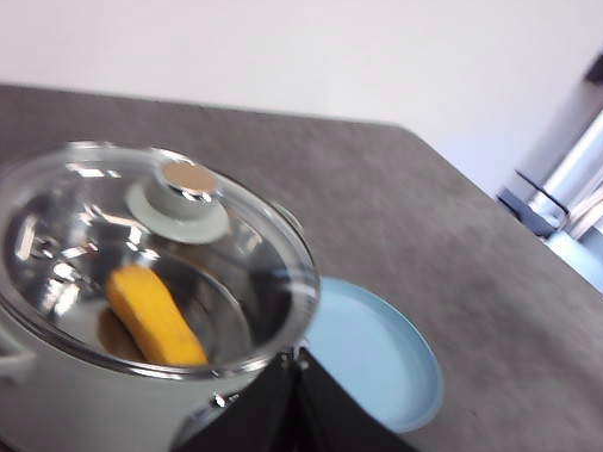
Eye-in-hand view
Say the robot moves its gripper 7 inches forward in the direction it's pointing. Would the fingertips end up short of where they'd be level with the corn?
Yes
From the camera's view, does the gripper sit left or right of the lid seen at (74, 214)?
right
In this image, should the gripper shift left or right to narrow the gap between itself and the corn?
left
